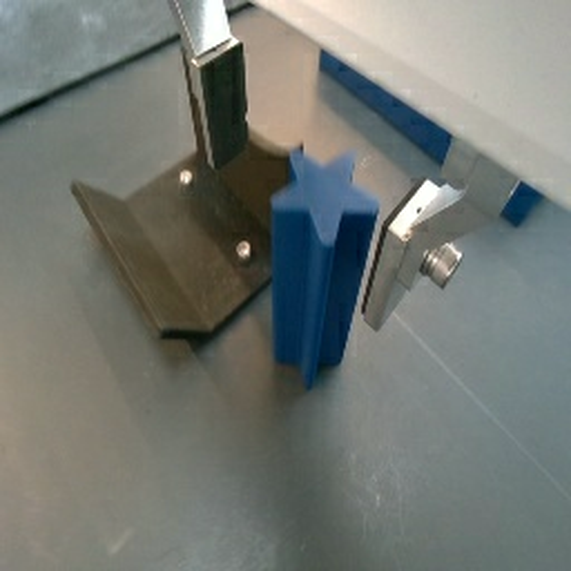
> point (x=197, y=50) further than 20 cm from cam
no
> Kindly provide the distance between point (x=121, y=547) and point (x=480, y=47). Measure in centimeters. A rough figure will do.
21 cm
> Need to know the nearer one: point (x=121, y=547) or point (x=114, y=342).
point (x=121, y=547)
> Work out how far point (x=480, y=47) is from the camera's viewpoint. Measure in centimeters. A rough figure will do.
7 cm
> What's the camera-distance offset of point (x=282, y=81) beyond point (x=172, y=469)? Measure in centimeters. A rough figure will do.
17 cm
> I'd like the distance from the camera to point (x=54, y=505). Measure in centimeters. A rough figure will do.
18 cm
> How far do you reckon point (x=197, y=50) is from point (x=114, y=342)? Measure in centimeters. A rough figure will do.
15 cm
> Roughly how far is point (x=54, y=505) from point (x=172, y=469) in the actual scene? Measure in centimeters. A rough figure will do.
6 cm
